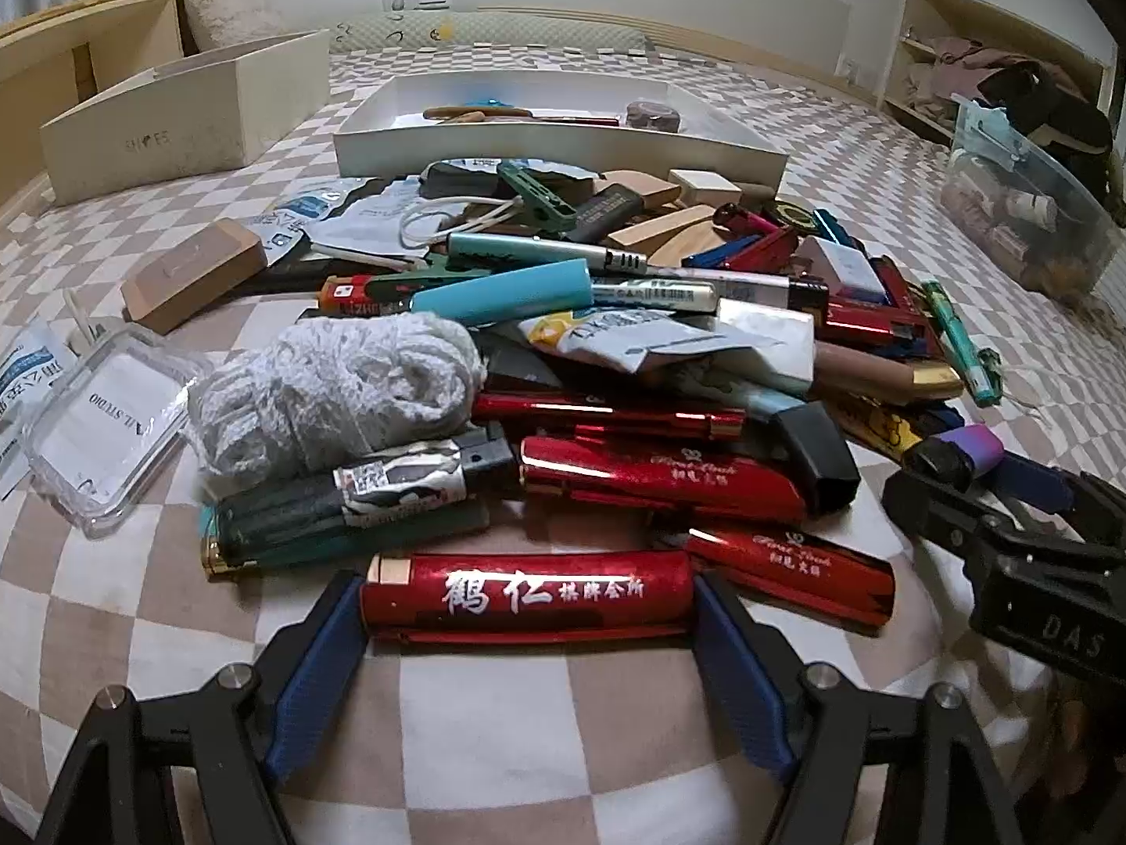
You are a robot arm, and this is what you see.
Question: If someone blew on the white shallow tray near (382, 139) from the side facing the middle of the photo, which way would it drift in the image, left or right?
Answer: left

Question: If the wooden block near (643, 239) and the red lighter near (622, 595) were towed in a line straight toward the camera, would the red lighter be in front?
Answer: yes

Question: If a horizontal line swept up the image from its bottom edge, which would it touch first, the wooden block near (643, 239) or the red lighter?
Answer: the red lighter

